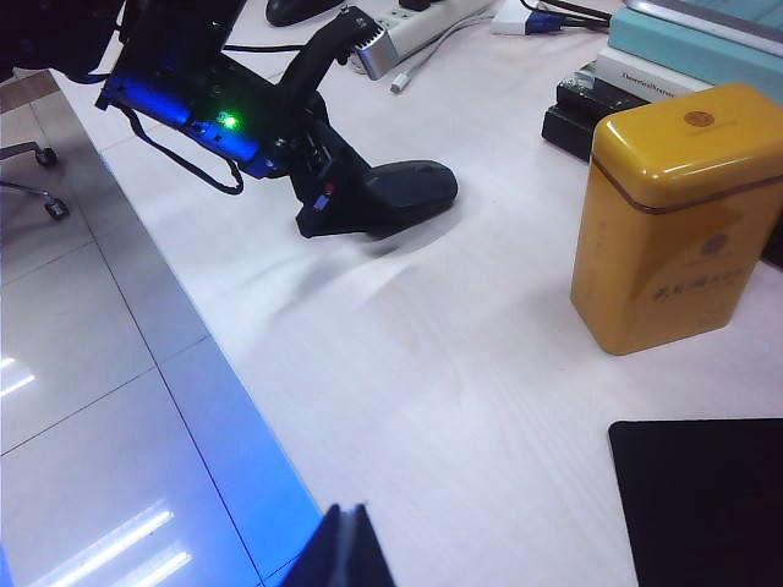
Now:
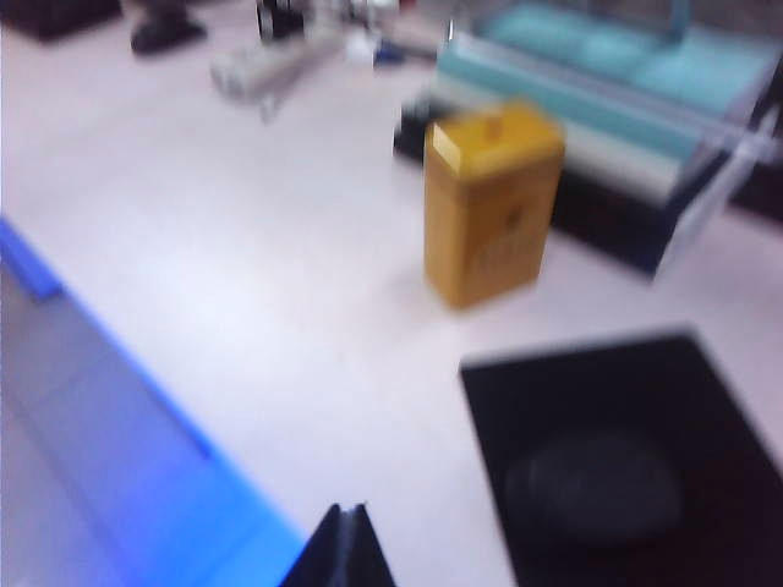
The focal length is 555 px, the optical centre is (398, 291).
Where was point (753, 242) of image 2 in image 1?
out of view
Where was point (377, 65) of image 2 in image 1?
[529, 36]
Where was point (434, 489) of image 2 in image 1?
out of view
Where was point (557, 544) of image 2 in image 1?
out of view
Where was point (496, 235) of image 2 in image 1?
[686, 260]
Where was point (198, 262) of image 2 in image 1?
[311, 256]
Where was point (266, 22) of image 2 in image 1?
out of view
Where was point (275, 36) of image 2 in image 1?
[417, 5]
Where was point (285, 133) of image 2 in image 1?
[418, 112]
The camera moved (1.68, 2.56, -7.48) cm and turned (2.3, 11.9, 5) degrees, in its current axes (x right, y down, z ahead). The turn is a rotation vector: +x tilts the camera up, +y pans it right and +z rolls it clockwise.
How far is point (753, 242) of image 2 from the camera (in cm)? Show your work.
In image 1: out of view, so can't triangulate
Depth by eye: about 48.4 cm
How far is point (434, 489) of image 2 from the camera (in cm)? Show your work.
In image 1: out of view, so can't triangulate
Depth by eye: about 34.3 cm
